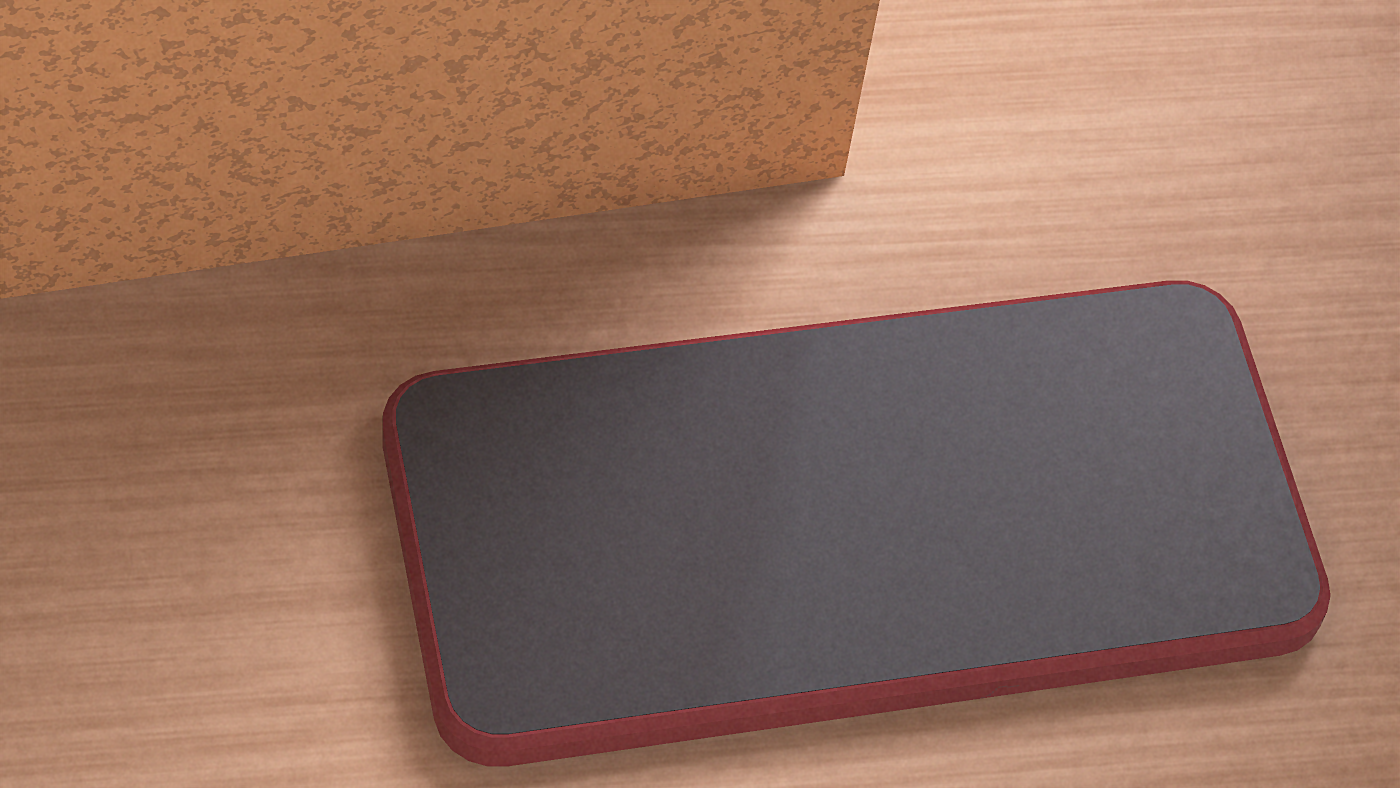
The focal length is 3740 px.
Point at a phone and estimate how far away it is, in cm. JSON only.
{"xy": [844, 520], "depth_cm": 58.2}
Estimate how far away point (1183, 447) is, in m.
0.59
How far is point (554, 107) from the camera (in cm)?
59.3
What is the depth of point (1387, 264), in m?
0.63
